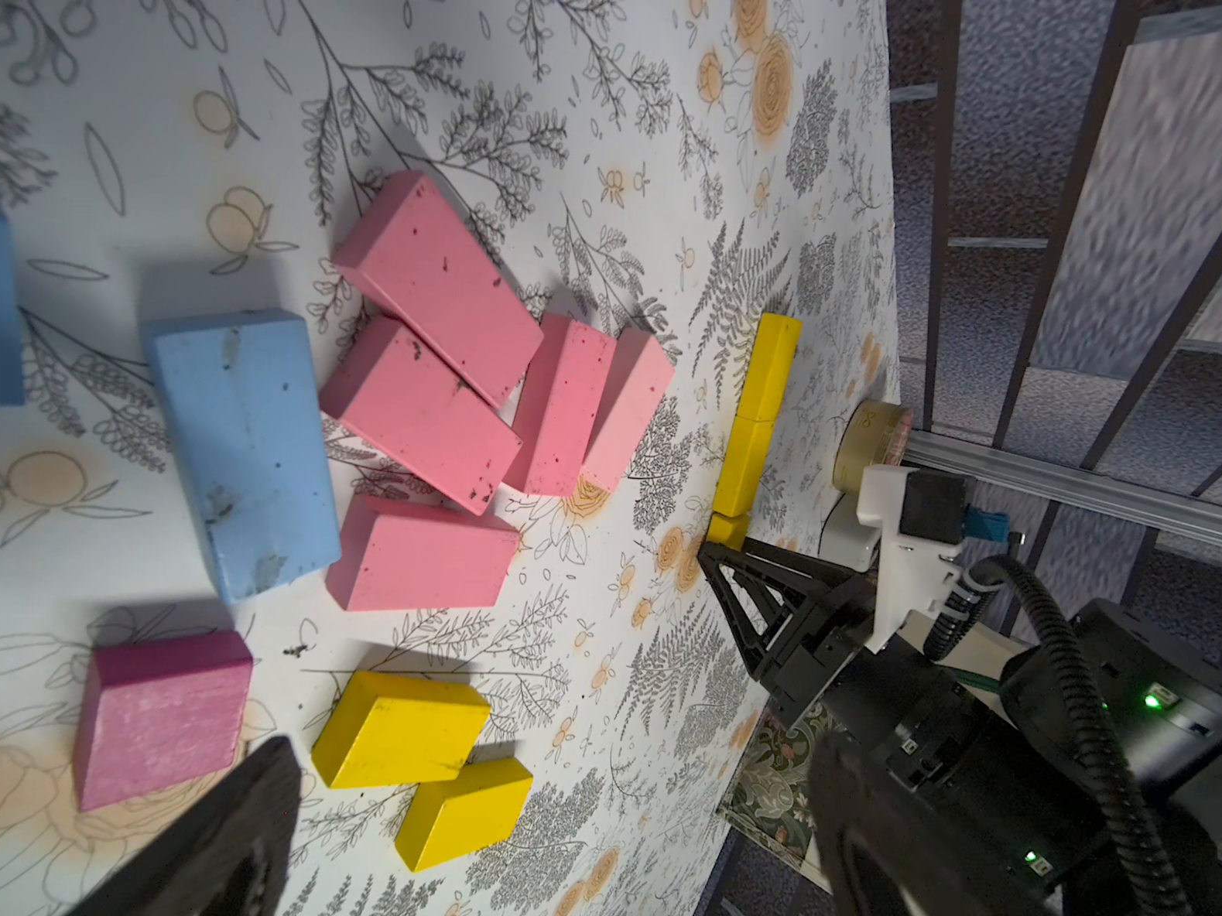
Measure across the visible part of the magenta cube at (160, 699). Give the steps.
Physical size ~ 3.3 cm
Opposite edges: (152, 639), (172, 784)
Size in pixels = sqrt((172 - 152)**2 + (784 - 639)**2) = 146 px
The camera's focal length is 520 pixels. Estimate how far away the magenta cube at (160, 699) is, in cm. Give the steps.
Depth = focal length * physical size / size in pixels = 520 * 3.3 / 146 = 11.8 cm
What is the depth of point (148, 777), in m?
0.120
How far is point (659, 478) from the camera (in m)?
0.284
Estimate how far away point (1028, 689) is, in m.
0.238
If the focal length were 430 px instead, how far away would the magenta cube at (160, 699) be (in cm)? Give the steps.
Depth = focal length * physical size / size in pixels = 430 * 3.3 / 146 = 9.7 cm
